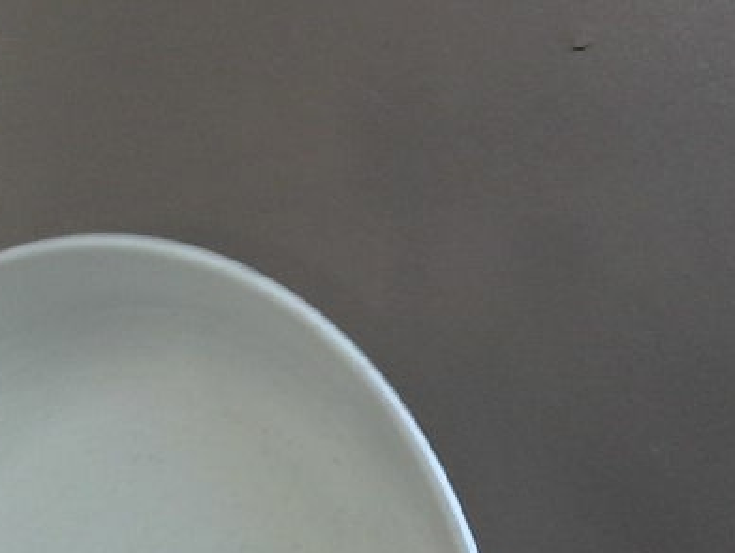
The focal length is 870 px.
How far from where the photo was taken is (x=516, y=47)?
0.687 ft

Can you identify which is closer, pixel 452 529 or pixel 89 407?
pixel 452 529

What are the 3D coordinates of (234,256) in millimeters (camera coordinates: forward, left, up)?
(226, 34, 5)

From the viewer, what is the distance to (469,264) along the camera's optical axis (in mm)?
201

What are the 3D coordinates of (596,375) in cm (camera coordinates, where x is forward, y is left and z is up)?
(18.5, -4.9, -2.1)

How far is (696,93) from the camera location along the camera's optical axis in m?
0.190

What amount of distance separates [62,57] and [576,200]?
16.1 cm

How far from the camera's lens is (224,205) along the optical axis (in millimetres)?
231

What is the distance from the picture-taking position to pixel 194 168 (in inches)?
9.33

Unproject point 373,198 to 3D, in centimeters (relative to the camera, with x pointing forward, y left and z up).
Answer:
(21.5, -0.1, 1.9)

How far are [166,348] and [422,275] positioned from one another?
0.217 ft

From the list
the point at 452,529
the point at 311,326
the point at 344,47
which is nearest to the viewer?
the point at 452,529

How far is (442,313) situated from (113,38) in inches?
5.23

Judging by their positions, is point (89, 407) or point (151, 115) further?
point (151, 115)

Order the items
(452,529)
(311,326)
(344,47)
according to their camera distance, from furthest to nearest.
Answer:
(344,47) > (311,326) > (452,529)

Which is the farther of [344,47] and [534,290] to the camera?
[344,47]

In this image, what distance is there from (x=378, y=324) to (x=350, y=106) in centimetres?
5.8

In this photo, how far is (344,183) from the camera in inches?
8.61

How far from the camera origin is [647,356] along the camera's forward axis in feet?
0.597

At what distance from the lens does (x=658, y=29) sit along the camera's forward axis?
19.7 cm

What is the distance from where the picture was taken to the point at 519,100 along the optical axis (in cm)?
20.6

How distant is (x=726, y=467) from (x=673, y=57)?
91 mm

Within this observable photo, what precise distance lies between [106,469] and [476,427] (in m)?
0.095
